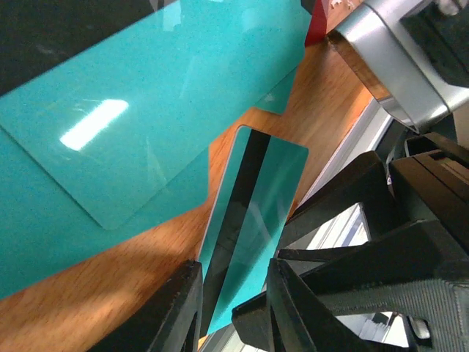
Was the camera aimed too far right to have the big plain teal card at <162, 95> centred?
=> yes
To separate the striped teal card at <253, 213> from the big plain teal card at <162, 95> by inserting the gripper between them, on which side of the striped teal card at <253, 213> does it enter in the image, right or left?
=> left
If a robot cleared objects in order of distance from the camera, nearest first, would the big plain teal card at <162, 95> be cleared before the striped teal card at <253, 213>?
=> yes
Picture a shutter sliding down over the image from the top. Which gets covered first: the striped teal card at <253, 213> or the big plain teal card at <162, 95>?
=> the big plain teal card
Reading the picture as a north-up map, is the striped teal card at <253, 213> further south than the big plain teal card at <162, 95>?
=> yes
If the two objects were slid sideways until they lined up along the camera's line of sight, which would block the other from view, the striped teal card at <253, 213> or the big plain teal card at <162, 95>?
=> the big plain teal card
